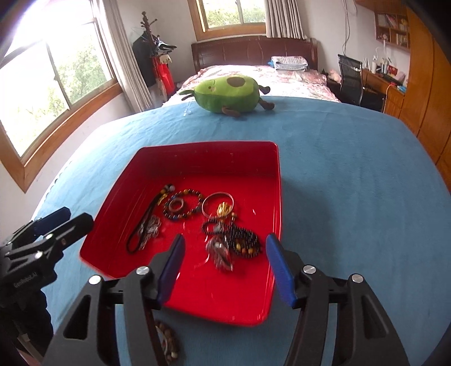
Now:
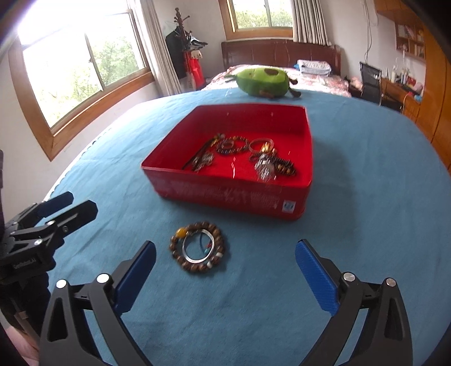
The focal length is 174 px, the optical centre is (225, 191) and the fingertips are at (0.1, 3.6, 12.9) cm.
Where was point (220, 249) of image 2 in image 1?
[174, 349]
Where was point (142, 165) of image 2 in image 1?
[80, 256]
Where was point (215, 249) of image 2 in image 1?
[169, 348]
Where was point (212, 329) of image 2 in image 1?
out of view
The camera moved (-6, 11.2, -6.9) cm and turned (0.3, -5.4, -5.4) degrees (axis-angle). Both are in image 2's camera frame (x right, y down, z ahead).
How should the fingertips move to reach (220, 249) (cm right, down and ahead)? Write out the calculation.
Match in image 1: (174, 349)
Lens distortion: too large to triangulate
Depth by eye ≈ 20.4 cm
Right of the camera ≈ -0.6 cm
Down from the camera ≈ 7.0 cm
Offset = (right, down, depth) - fingertips = (-0.6, 7.0, 20.4) - (0.1, 3.6, 12.9) = (-0.7, 3.4, 7.5) cm
If I closed now, would that point be between the fingertips? no
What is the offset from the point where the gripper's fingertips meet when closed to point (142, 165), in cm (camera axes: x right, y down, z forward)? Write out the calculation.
Match in image 1: (80, 256)
Lens distortion: too large to triangulate
Depth by eye ≈ 25.7 cm
Right of the camera ≈ -13.4 cm
Down from the camera ≈ -4.2 cm
Offset = (right, down, depth) - fingertips = (-13.4, -4.2, 25.7) - (0.1, 3.6, 12.9) = (-13.5, -7.8, 12.8) cm
If I closed now, would that point be between the fingertips? no
